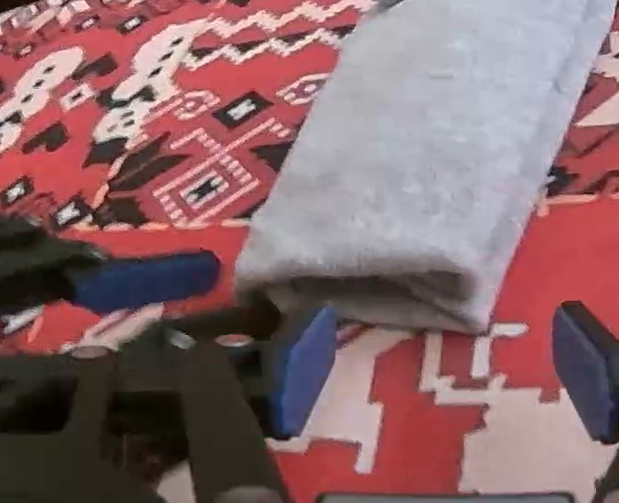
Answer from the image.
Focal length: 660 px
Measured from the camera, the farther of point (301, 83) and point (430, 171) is point (301, 83).
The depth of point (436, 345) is 0.210 meters.
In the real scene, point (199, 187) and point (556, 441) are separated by 0.204 meters, point to point.
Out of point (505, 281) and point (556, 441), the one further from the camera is point (505, 281).
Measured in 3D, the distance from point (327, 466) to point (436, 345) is 0.053 meters.
